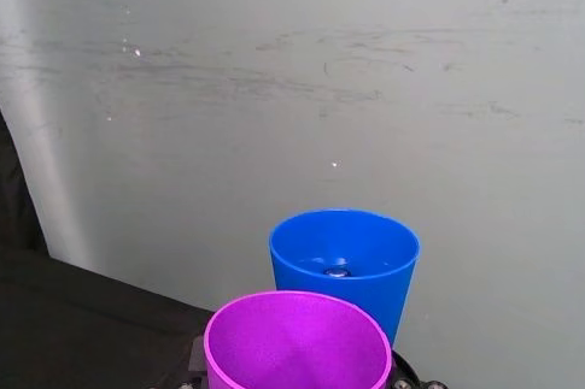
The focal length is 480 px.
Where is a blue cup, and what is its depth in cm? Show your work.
Location: (356, 257)
Endpoints: (277, 226), (408, 288)
Size in pixels = √((408 − 277)² + (288 − 226)²) = 145 px
Real size ≈ 6.5 cm
Distance = focal length × real size / size in pixels = 480 × 6.5 / 145 = 21.5 cm
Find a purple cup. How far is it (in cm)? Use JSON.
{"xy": [299, 360], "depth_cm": 13.6}
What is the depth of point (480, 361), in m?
0.651
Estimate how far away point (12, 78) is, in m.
0.894
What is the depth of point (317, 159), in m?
0.648
